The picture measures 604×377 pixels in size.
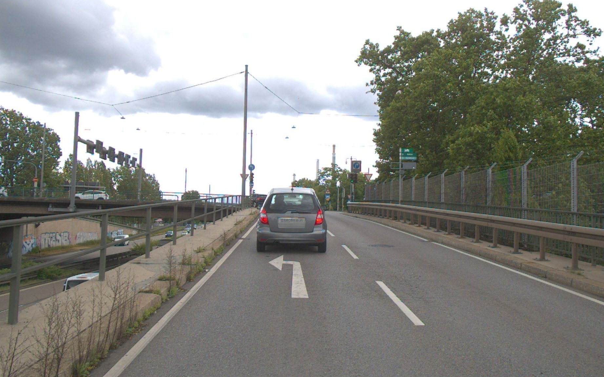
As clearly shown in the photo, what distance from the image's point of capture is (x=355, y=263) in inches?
447

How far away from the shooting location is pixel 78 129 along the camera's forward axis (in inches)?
1948

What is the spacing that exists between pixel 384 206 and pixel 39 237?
65.6 meters

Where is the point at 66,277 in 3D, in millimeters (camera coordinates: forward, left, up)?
(44820, 19755, -7132)

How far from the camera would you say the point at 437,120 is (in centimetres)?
3136

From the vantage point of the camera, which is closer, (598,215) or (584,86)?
(598,215)

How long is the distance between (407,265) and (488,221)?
4385mm

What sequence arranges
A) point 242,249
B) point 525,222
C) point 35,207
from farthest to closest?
point 35,207, point 242,249, point 525,222

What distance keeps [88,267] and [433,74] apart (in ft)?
134

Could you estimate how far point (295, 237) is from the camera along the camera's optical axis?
40.7 ft

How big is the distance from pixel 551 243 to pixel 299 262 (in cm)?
608

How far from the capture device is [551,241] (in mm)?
12481

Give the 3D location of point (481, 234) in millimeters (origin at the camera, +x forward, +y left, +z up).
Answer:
(15380, -5213, -1286)

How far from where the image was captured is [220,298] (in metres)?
7.56

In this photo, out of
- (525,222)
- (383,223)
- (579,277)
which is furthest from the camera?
(383,223)

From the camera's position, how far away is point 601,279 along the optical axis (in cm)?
873

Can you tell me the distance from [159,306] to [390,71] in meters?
35.6

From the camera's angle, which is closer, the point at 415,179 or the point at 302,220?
the point at 302,220

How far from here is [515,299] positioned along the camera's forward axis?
25.2 ft

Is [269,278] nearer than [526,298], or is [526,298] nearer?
[526,298]

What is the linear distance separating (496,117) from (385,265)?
17842mm

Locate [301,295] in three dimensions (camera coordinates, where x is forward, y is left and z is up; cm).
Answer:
(776, 0, -150)

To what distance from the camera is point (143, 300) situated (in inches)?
261
